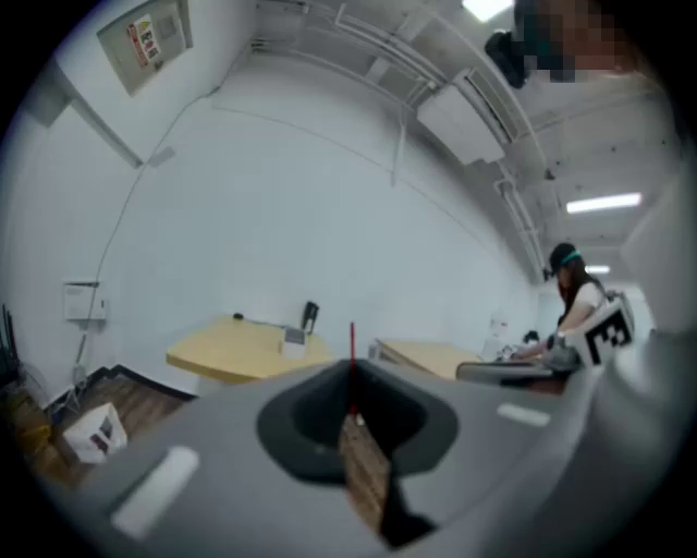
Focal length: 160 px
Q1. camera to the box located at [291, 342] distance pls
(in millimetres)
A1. 570 mm

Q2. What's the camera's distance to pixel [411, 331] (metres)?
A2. 1.377 m

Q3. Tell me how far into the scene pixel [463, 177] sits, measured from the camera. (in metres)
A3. 1.822 m

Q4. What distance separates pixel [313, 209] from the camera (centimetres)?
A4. 100.7 cm

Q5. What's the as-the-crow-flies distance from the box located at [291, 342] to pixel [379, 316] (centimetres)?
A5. 79.7 cm

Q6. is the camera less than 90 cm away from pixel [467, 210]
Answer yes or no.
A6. no

